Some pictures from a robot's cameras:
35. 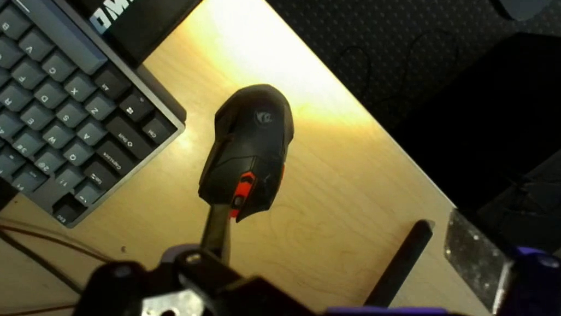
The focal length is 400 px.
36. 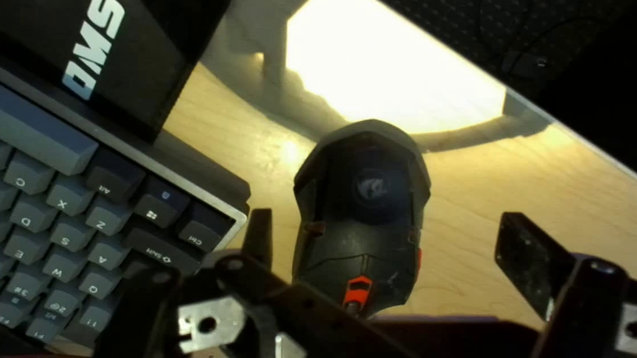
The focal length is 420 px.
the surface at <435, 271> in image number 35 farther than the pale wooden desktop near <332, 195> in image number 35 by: 6.1 cm.
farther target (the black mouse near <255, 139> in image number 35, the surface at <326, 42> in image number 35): The surface at <326, 42> in image number 35.
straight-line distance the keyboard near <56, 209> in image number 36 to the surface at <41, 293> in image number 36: 6.0 cm.
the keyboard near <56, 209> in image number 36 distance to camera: 19.5 cm.
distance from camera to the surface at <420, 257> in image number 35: 44.5 cm.
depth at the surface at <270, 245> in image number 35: 40.4 cm.
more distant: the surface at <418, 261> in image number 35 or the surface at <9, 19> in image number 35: The surface at <418, 261> in image number 35.
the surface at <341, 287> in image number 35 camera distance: 44.0 cm.
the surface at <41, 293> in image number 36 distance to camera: 22.2 cm.
